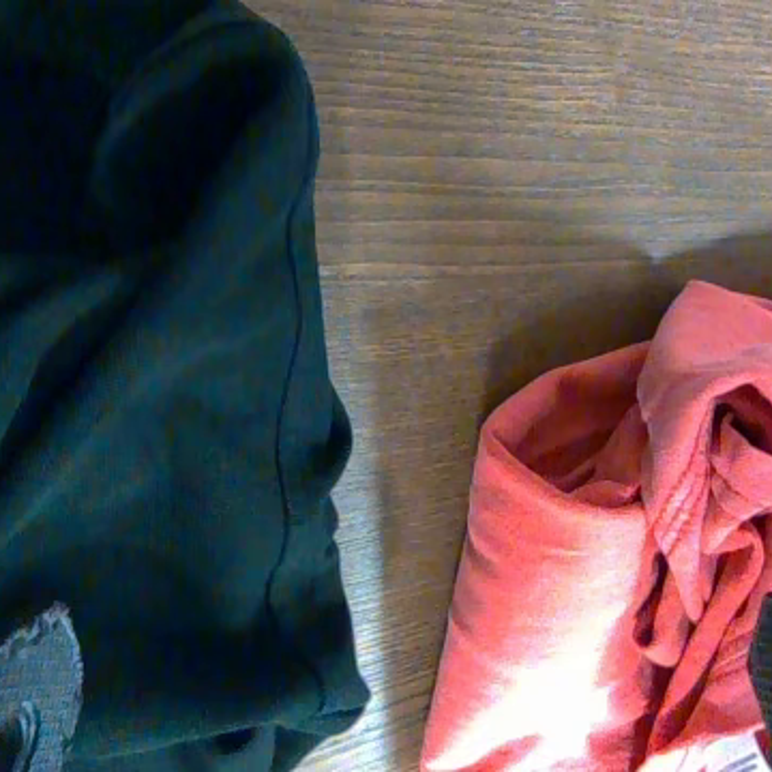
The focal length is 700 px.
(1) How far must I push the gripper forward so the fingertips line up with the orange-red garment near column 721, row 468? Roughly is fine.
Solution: About 8 centimeters.
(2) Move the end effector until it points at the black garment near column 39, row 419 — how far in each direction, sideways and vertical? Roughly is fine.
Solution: Left by 7 centimeters, then up by 1 centimeter.
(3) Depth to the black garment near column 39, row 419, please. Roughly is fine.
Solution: About 13 centimeters.
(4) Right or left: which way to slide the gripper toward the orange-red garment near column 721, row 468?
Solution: Right.
